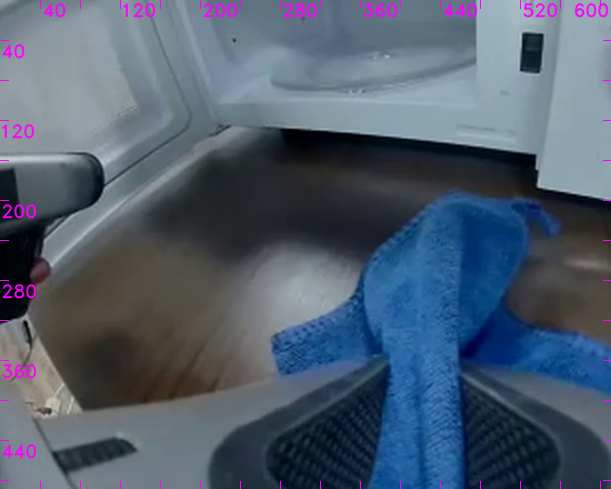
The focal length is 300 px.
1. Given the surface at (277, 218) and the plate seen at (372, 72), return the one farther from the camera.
the plate seen at (372, 72)
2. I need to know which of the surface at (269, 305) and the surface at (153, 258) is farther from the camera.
the surface at (153, 258)
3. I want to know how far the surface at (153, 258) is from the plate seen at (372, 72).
~24.5 cm
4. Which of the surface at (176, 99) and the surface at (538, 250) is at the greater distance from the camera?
the surface at (176, 99)
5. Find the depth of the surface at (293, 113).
~26.3 cm
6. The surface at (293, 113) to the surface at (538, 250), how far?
~23.0 cm
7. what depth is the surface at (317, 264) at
~17.2 cm
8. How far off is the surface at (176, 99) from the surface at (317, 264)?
~25.1 cm
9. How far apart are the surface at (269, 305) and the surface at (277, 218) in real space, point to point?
~7.0 cm
